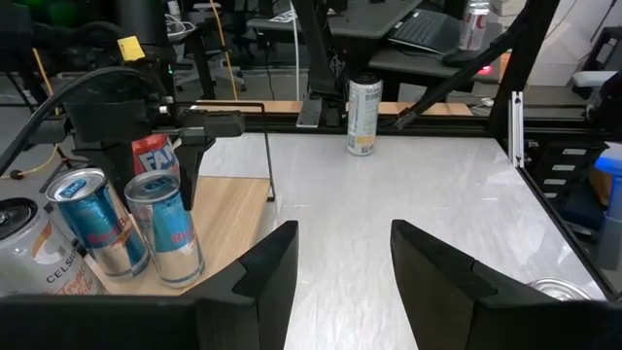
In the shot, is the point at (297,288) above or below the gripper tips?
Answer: Below
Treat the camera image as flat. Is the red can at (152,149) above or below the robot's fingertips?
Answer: Above
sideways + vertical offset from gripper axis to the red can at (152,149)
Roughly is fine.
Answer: Left by 0.22m, then down by 0.05m
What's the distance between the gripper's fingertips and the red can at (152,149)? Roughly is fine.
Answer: Roughly 0.37m
